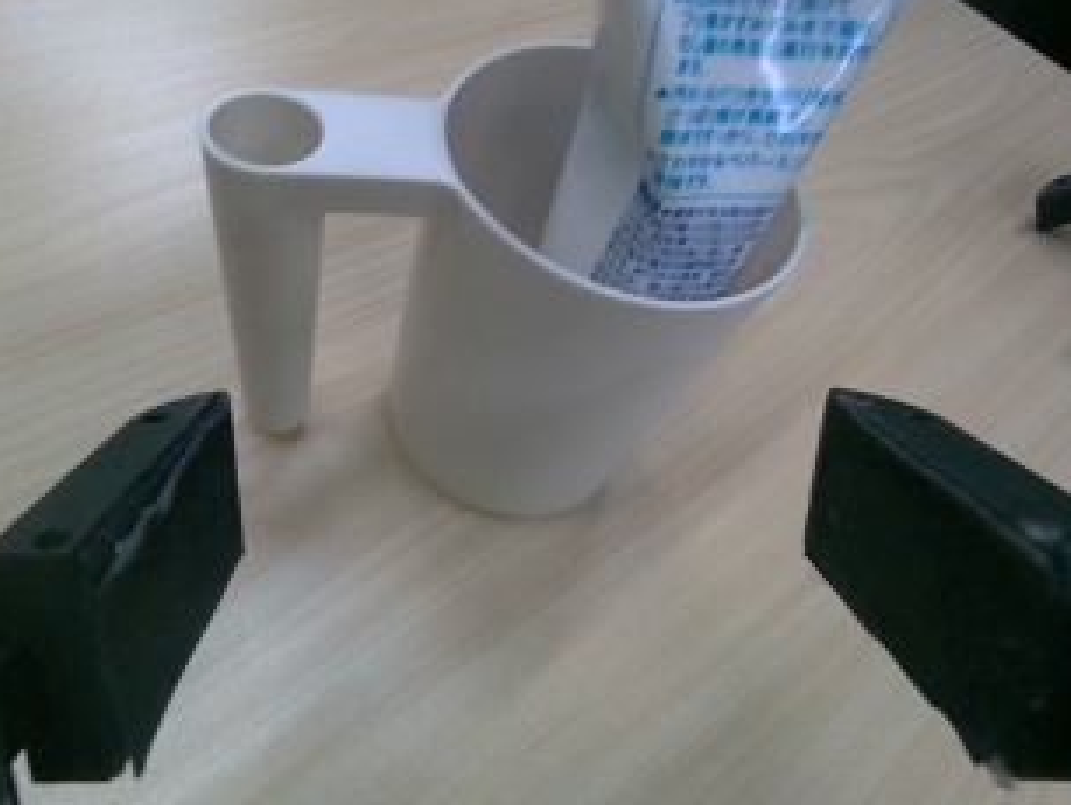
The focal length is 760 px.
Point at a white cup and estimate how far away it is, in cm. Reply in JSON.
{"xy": [547, 362], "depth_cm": 14.6}
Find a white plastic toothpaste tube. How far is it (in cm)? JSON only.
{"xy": [733, 54], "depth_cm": 11.6}
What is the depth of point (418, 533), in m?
0.202
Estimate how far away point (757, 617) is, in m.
0.209
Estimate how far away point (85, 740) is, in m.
0.067
